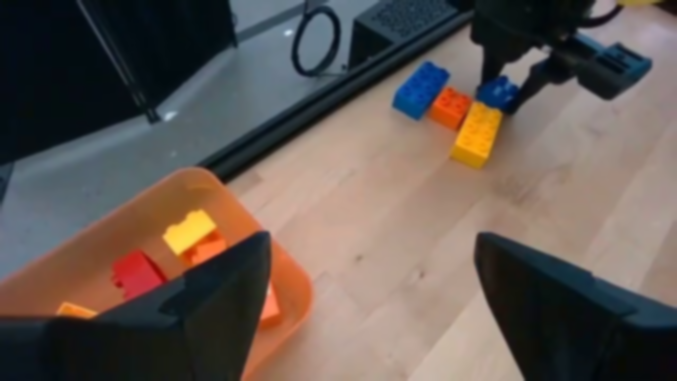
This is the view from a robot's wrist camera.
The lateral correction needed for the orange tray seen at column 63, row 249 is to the left.
